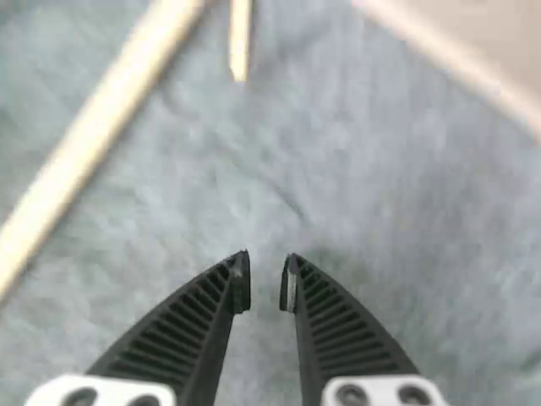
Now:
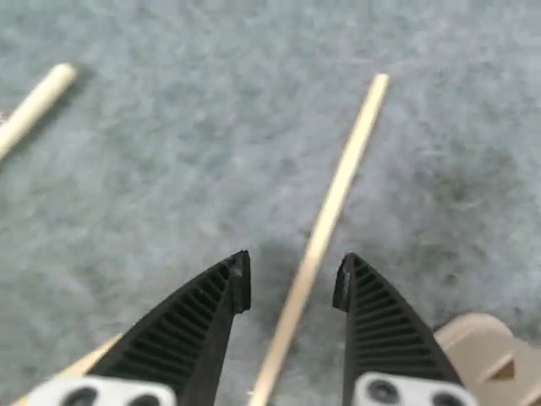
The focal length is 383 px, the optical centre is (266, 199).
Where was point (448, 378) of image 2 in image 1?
on the gripper
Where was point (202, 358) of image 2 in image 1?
on the gripper
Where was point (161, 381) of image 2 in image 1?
on the gripper
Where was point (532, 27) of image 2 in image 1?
out of view
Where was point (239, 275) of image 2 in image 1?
on the gripper
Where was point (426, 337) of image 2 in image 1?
on the gripper
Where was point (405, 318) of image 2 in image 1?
on the gripper
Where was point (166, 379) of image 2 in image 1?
on the gripper
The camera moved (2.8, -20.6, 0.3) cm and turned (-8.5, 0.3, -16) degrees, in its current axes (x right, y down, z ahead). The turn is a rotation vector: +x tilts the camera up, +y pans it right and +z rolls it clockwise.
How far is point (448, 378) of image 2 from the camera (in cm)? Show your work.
Match in image 1: it moves with the camera, so can't triangulate
Depth ≈ 7.8 cm
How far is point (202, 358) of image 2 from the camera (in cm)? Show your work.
Match in image 1: it moves with the camera, so can't triangulate
Depth ≈ 8.6 cm
